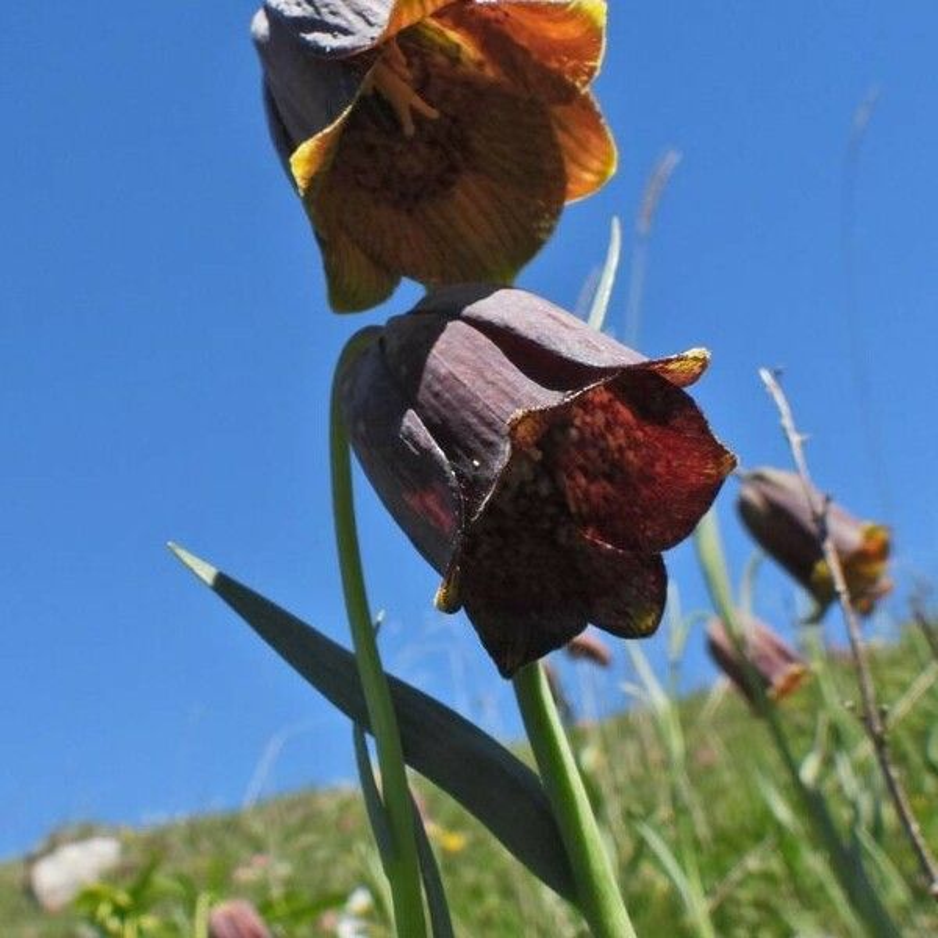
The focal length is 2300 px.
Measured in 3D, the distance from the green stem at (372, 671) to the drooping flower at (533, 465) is 3cm.
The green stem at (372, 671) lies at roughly 23cm from the camera.
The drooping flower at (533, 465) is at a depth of 25cm.
